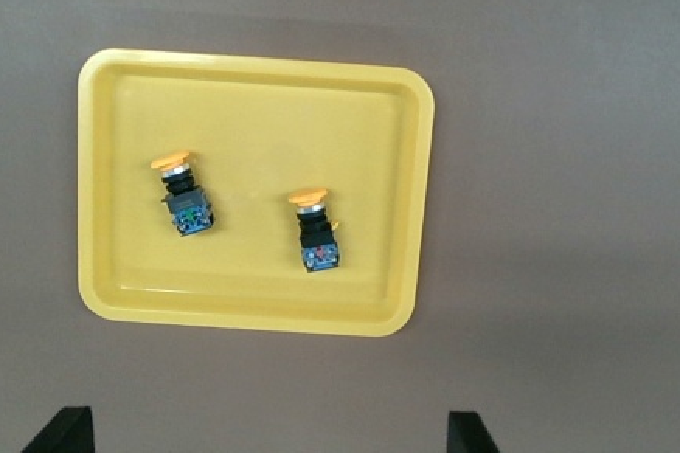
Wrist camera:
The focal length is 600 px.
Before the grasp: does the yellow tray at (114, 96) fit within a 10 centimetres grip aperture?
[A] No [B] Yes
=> [A]
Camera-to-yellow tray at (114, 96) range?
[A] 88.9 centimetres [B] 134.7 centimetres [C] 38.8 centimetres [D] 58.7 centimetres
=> [D]
